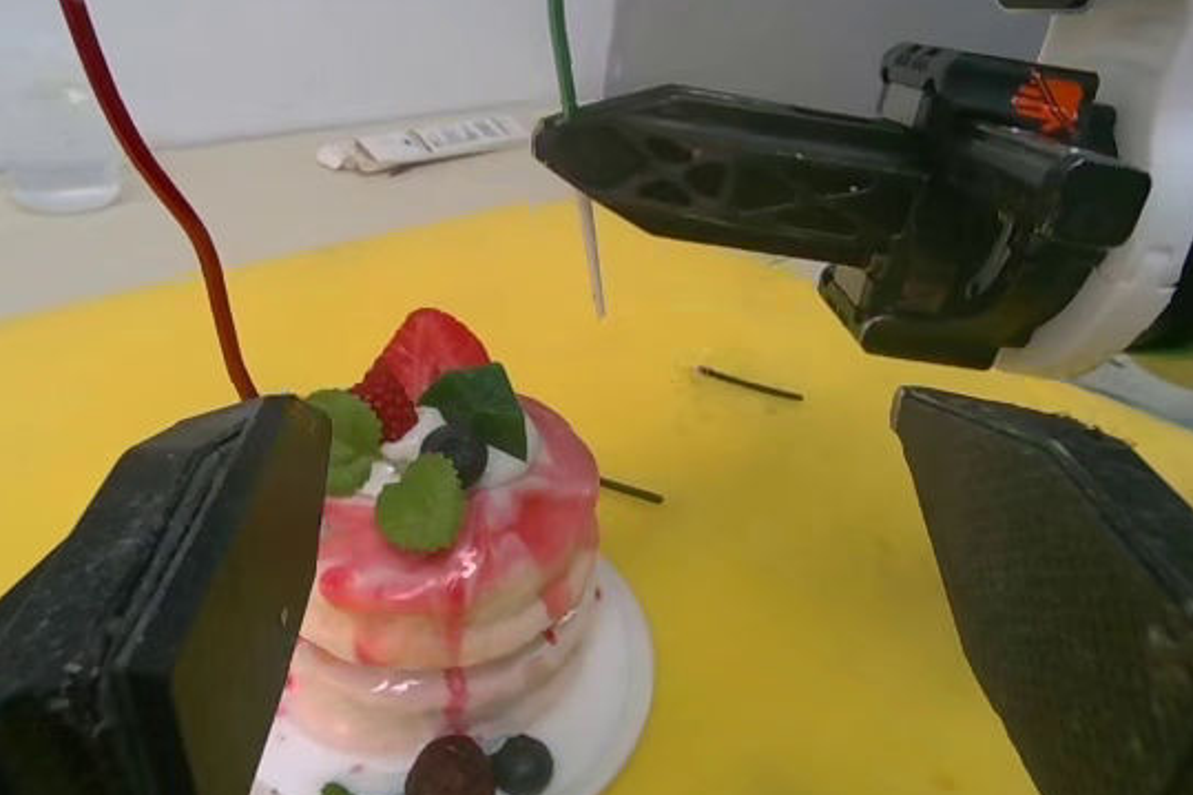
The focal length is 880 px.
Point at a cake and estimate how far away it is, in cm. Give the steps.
Position in the image: (443, 625)
Endpoints: (430, 739), (468, 331)
Apparent size = √((468 - 430)² + (739 - 331)²) = 410 px
True size ≈ 9.8 cm
Depth = focal length × true size / apparent size = 880 × 9.8 / 410 = 21.0 cm
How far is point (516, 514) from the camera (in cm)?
19.8
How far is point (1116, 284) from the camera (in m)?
0.15
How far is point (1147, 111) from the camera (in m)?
0.15
